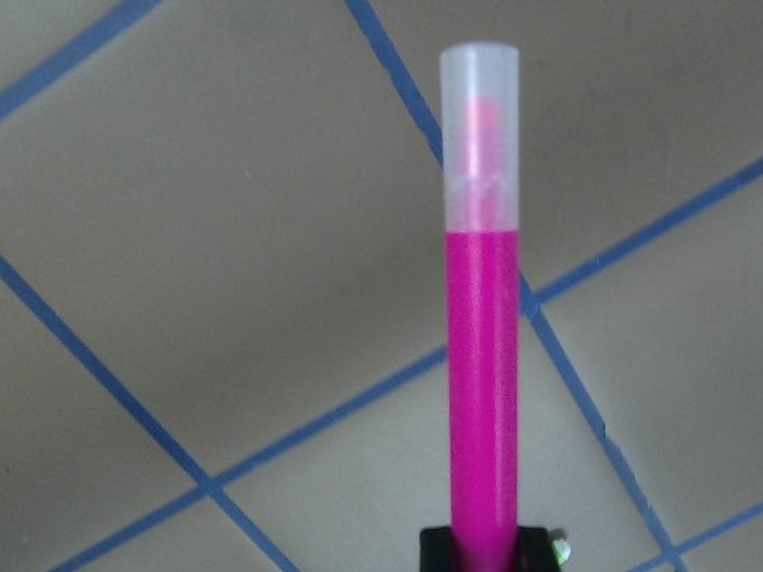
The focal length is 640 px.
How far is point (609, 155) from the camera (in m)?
0.356
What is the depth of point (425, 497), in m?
0.441
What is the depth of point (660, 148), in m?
0.357
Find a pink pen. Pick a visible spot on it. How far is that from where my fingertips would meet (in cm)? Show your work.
Where the fingertips would meet: at (484, 571), depth ~ 16.0 cm
Pink pen: at (481, 112), depth ~ 13.3 cm
Ahead = object depth - fingertip depth = 13.3 - 16.0 = -2.7 cm
Right of the fingertips ~ -0.3 cm
Down from the fingertips ~ -10.5 cm
Straight-line distance = sqrt(ahead**2 + right**2 + down**2) = sqrt((-2.7)**2 + (-0.3)**2 + (-10.5)**2) = 10.8 cm
